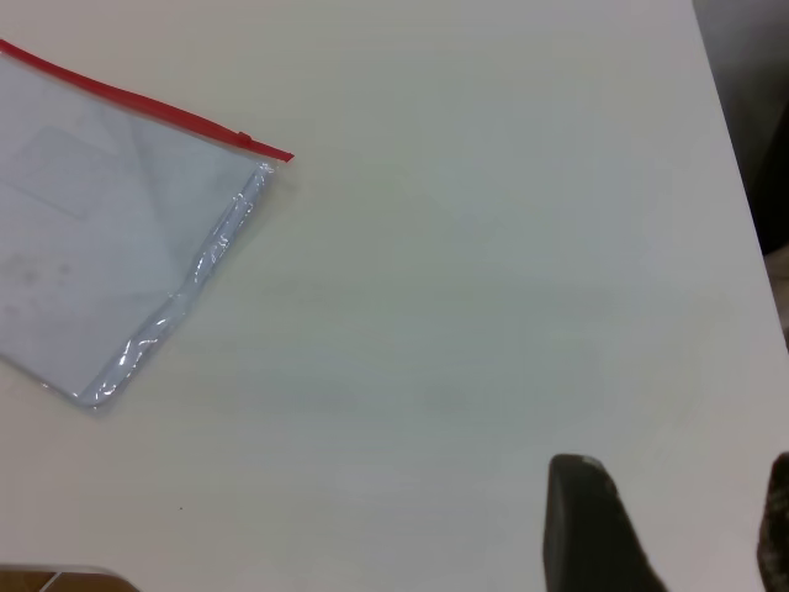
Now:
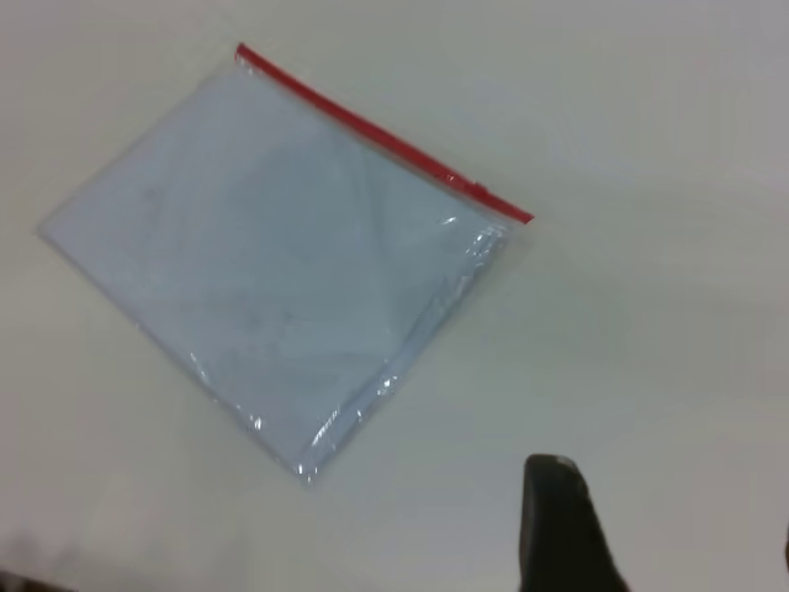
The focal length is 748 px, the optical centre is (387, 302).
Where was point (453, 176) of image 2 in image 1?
[216, 130]
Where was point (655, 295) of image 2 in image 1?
[404, 209]
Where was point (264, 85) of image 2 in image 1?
[21, 70]
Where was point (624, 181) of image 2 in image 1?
[368, 123]
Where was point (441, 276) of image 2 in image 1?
[216, 215]
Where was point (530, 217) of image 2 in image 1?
[291, 156]
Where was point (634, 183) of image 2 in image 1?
[377, 124]
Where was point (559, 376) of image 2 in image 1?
[331, 283]
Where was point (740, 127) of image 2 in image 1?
[456, 75]
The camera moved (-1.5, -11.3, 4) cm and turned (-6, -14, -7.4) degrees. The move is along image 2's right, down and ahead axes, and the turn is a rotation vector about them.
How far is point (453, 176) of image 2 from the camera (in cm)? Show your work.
Same point in image 1: (216, 130)
Lens distortion: small
With the camera's turn undone = (216, 130) rotated by (6, 14, 7.4) degrees = (428, 41)
Parallax in y = 41 - 176 = -135 px
Pixels from centre = 41 - 302 = -261 px
Depth = (focal length × move down - pixels from centre × move ahead) / parallax = (748 × (-11.3) - (-261) × 4) / (-135) = (-8452.4 - (-1044)) / (-135) = -7408.4 / (-135) = 54.9 cm
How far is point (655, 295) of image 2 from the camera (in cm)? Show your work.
Same point in image 1: (404, 209)
Lens distortion: small
With the camera's turn undone = (404, 209) rotated by (6, 14, 7.4) degrees = (612, 138)
Parallax in y = 138 - 295 = -157 px
Pixels from centre = 138 - 302 = -164 px
Depth = (focal length × move down - pixels from centre × move ahead) / parallax = (748 × (-11.3) - (-164) × 4) / (-157) = (-8452.4 - (-656)) / (-157) = -7796.4 / (-157) = 49.7 cm
